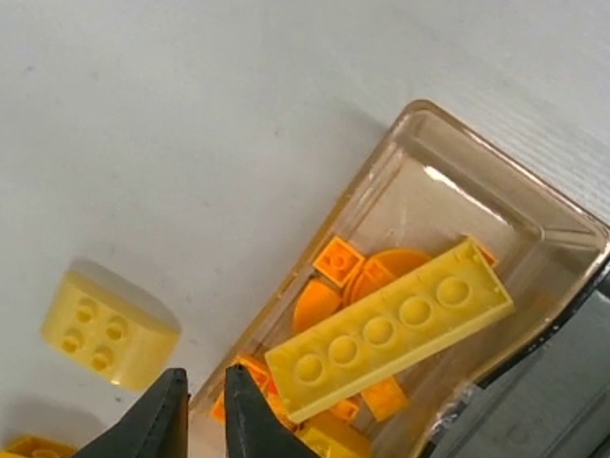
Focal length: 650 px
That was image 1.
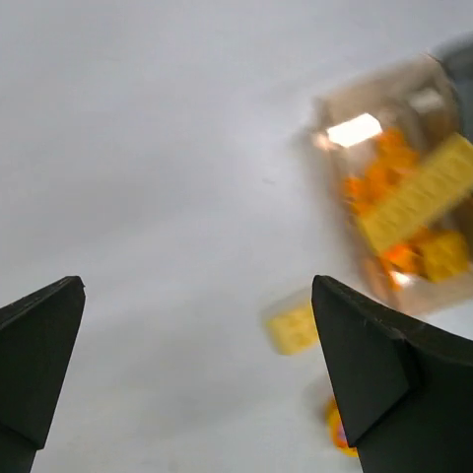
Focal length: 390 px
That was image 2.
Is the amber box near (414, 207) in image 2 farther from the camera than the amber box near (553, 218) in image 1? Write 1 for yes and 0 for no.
1

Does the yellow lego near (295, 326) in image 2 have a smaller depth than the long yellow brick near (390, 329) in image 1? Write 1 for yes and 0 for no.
0

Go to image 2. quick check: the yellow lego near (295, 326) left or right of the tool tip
right

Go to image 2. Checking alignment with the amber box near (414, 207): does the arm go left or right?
right

